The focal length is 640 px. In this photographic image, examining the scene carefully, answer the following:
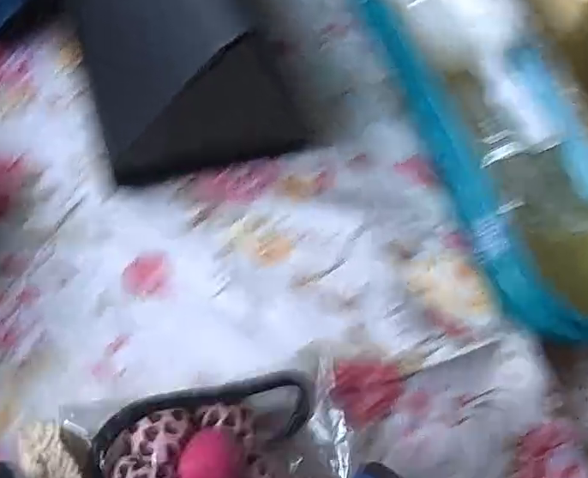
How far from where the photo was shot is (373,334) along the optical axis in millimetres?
177

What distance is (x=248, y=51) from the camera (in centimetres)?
14.8

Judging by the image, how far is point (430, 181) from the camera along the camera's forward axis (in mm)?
214

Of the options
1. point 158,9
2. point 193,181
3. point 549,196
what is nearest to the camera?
point 158,9

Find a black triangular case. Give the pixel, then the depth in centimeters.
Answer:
[175,3], 15.6 centimeters

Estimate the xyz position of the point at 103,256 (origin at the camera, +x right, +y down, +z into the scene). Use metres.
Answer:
(-0.054, 0.004, 0.176)

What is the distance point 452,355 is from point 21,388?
12.0 cm

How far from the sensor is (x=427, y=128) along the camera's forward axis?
0.215m

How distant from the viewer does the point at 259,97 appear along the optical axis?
0.166 meters

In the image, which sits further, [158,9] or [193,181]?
[193,181]

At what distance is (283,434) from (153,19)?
0.115 m

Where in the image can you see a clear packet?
[201,474]

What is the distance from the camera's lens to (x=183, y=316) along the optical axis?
172 mm

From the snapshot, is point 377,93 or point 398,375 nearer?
point 398,375

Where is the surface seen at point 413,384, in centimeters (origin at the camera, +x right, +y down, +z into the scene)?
(3.4, 3.9, 17.3)

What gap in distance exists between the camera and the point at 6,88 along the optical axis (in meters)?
0.198

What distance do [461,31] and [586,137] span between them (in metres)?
0.062

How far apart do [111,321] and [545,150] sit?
0.518 feet

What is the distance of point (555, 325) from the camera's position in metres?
0.184
